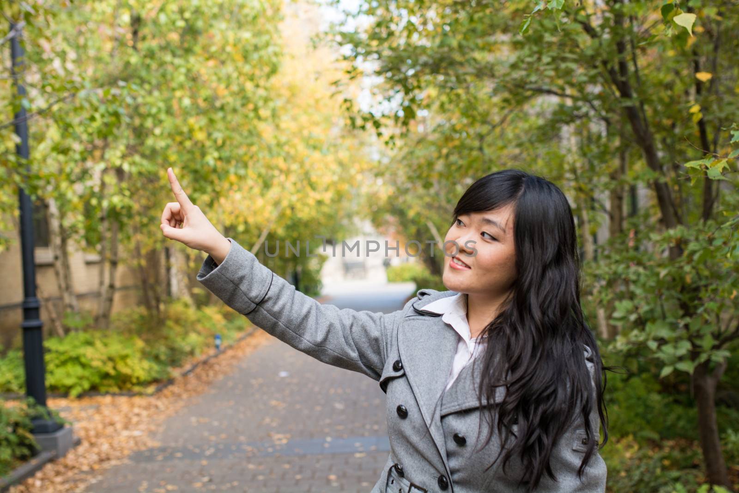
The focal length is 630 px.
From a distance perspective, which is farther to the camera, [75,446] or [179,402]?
[179,402]

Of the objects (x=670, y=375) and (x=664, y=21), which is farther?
(x=670, y=375)

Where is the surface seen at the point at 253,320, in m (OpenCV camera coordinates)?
(-0.35, 0.23, 1.92)

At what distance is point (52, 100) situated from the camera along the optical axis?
290 inches

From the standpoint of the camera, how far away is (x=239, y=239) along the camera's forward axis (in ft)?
49.3

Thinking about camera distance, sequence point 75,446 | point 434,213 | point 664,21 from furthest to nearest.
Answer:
point 434,213 > point 75,446 > point 664,21

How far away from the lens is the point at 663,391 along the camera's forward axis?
7.28 meters

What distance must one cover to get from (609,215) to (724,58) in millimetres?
2358

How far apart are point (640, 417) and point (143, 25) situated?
8.50 m

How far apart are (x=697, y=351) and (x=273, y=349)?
39.4ft

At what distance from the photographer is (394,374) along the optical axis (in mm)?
1922

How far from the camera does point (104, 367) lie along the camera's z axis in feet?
30.6

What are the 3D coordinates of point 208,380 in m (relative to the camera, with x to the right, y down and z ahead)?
(-2.87, 2.38, 11.19)

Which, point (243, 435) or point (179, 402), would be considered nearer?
point (243, 435)

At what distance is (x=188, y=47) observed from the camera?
363 inches

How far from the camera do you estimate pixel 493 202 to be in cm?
183

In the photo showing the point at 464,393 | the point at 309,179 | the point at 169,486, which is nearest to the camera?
the point at 464,393

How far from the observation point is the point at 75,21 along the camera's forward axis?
368 inches

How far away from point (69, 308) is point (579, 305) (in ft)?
35.8

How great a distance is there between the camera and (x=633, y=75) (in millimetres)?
5570

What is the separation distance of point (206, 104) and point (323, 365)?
569 cm

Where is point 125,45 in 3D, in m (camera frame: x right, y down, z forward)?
(-3.69, -3.03, 9.47)

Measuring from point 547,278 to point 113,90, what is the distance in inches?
173
